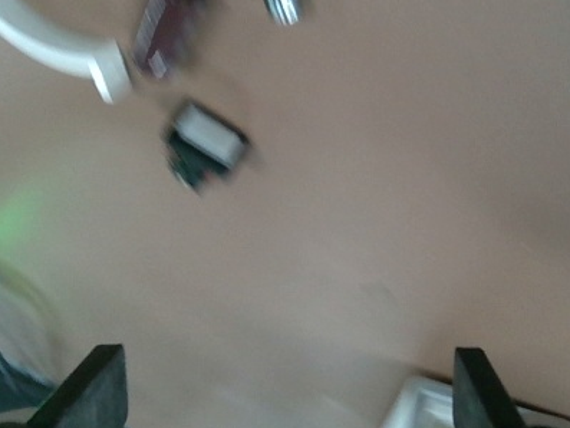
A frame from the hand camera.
fingertips to the black switch seen at column 206, row 140 (centimeters; use signs: + is left and up and forward) = (6.7, 6.2, 20.3)
